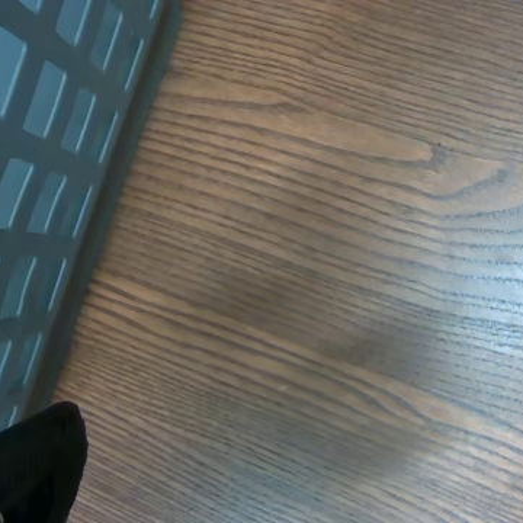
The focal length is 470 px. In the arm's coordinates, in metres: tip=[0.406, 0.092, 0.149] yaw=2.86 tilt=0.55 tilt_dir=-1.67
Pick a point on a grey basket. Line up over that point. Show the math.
Grey basket: at (9, 84)
Going straight down, the gripper lands at: (355, 350)
Gap right in the image ≈ -0.104 m
Gap up in the image ≈ 0.093 m
Image right, in the arm's axes = (cos(yaw), sin(yaw)) = (cos(2.86), sin(2.86)) = (-0.961, 0.278)
Image up, in the arm's axes = (-sin(yaw), cos(yaw)) = (-0.278, -0.961)
Move = gap right * image right + gap up * image up = -0.104 * (-0.961, 0.278) + 0.093 * (-0.278, -0.961) = (0.074, -0.118) m
Target = tip + move = (0.406, 0.092) + (0.074, -0.118) = (0.480, -0.026) m
Length of the move = sqrt(0.074^2 + (-0.118)^2) = 0.139 m
Lined up before moving (within 0.02 m)? 0.139 >= 0.02, so no
